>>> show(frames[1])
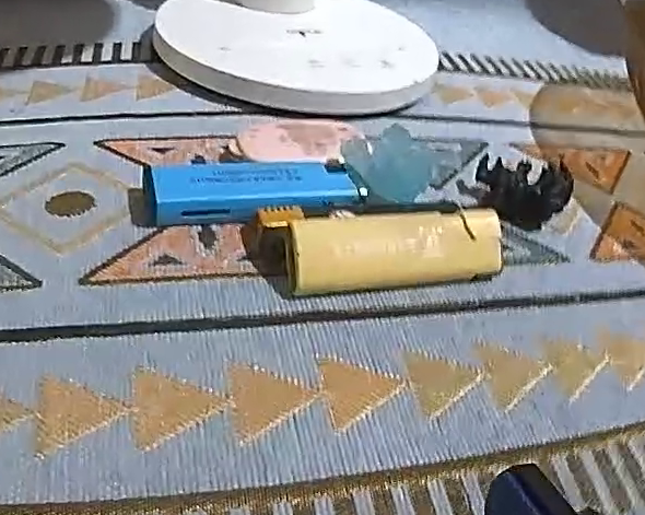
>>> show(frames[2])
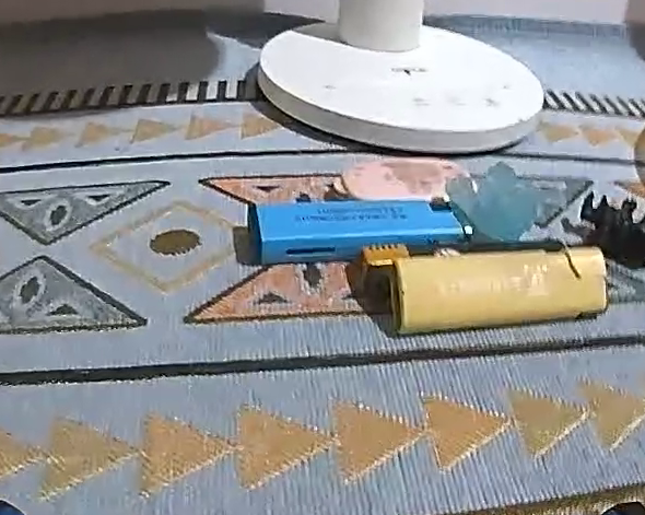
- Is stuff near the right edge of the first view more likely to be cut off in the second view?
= yes
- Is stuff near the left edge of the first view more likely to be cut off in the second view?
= no
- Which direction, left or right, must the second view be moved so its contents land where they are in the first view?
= left
